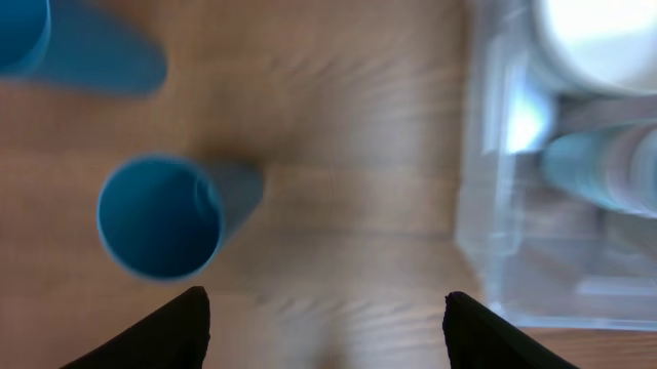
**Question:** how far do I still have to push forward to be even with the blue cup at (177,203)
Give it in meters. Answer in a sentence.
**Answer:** In the gripper's forward direction, the gap from the tips to the blue cup at (177,203) measures 0.230 meters.

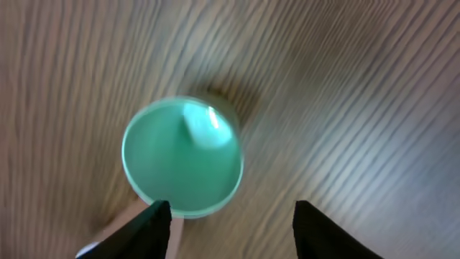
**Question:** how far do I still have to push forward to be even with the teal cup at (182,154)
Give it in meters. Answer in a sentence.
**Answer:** In the gripper's forward direction, the gap from the tips to the teal cup at (182,154) measures 0.102 meters.

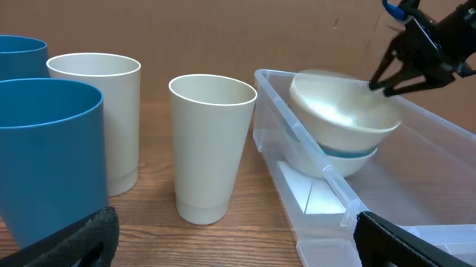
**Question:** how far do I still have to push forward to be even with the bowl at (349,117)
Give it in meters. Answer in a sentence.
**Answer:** In the gripper's forward direction, the gap from the tips to the bowl at (349,117) measures 0.368 meters.

